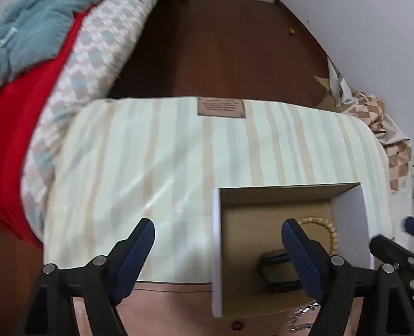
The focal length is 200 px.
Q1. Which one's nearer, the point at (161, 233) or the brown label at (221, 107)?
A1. The point at (161, 233)

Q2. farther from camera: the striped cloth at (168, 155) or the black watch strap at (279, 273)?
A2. The striped cloth

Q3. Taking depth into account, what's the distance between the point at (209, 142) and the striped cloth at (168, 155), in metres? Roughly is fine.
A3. Approx. 0.06 m

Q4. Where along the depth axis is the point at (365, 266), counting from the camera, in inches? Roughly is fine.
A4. Approx. 6 in

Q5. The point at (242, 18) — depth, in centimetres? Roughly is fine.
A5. Approx. 125 cm

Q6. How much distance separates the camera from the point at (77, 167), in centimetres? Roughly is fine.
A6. Approx. 25 cm

